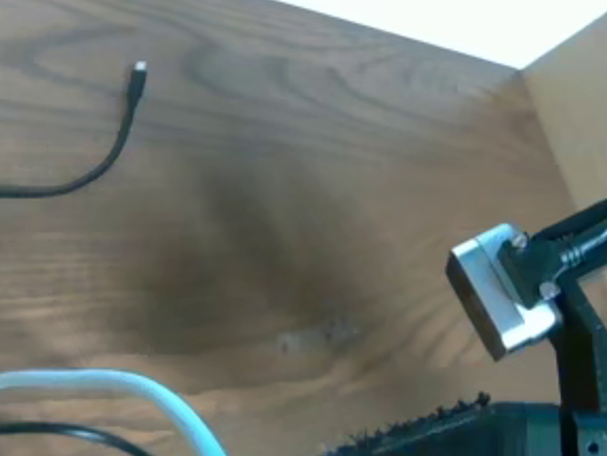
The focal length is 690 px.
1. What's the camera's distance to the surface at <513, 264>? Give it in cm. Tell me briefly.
From where the picture was taken, the surface at <513, 264> is about 23.2 cm away.
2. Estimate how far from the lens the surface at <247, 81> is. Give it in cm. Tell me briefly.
The estimated depth of the surface at <247, 81> from the camera is 56.4 cm.
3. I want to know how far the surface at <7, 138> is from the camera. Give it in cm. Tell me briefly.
The distance between the lens and the surface at <7, 138> is 39.7 cm.
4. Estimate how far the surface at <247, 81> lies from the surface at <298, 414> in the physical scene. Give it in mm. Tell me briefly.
Straight-line distance, the surface at <298, 414> to the surface at <247, 81>: 270 mm.
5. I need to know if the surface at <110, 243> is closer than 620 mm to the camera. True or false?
True
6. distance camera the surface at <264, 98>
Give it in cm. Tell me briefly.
The depth of the surface at <264, 98> is 56.8 cm.
